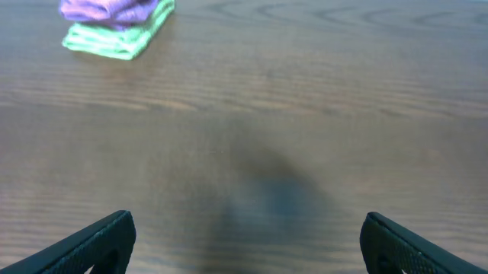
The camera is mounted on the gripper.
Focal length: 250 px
left-right and up-down from the gripper's centerline to the purple cloth near (116, 14)	left by 17.3 cm, up by 7.7 cm
depth at the purple cloth near (116, 14)	32.8 cm
